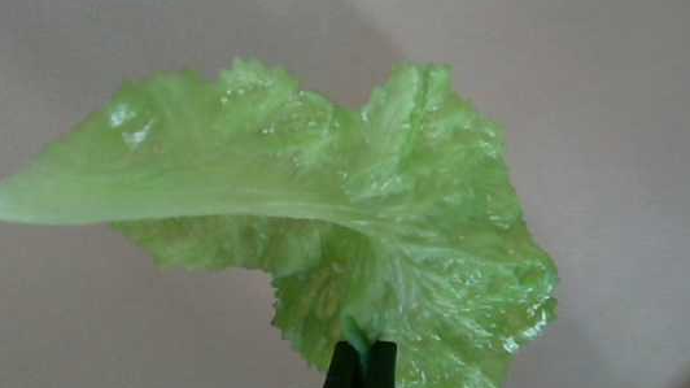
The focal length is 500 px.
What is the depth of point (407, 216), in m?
0.139
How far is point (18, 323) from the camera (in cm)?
28.1
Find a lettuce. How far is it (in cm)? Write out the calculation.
Location: (379, 210)
Endpoints: (113, 96), (552, 293)
Apparent size = sqrt((552 - 113)**2 + (293 - 96)**2) = 481 px
Actual size ~ 13.5 cm
Distance from the camera = focal length * actual size / apparent size = 500 * 13.5 / 481 = 14.0 cm
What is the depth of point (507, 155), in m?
0.260
